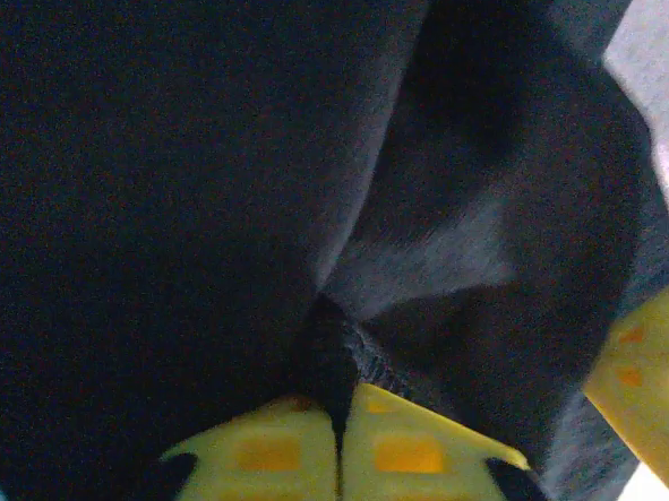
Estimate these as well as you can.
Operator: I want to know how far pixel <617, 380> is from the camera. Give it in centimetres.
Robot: About 11.1 cm.
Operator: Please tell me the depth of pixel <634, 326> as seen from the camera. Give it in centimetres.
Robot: About 11.4 cm.
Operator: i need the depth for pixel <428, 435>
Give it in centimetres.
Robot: About 7.0 cm.
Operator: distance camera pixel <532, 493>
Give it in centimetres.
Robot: About 5.5 cm.
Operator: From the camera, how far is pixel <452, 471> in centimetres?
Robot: About 6.1 cm.
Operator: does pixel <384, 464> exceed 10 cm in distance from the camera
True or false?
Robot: False.
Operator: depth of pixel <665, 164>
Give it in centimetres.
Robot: About 24.9 cm.
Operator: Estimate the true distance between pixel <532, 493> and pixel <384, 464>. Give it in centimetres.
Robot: About 1.9 cm.
